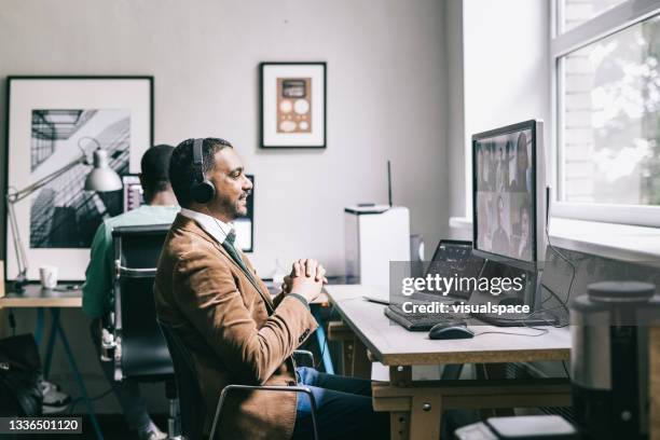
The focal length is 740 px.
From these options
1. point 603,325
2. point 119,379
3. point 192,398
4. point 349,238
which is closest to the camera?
point 603,325

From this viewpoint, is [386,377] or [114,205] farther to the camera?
[114,205]

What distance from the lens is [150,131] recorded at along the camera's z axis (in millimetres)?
3732

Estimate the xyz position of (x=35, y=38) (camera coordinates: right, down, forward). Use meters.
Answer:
(-1.50, -0.92, 3.75)

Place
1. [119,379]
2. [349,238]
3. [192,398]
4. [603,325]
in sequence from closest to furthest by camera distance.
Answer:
[603,325] → [192,398] → [119,379] → [349,238]

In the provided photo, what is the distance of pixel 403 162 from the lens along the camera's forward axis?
3834 mm

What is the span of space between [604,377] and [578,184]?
79.0 inches

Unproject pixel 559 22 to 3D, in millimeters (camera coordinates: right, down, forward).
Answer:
(1008, -871, 3240)

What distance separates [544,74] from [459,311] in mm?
1534

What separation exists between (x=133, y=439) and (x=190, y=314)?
2.06m

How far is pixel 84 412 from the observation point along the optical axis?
148 inches

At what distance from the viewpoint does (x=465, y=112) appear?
344 cm

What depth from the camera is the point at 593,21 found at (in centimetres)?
279

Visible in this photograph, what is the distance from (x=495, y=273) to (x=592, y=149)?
2.87 feet

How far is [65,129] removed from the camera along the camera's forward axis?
374 centimetres

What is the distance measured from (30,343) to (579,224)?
2.38 m

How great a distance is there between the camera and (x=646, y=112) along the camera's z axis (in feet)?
8.30

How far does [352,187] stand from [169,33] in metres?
1.22

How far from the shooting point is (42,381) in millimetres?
3408

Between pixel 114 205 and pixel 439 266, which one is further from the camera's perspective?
pixel 114 205

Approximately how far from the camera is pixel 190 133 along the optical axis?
12.3 ft

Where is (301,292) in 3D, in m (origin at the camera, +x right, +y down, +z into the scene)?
(-0.07, 0.19, 1.93)
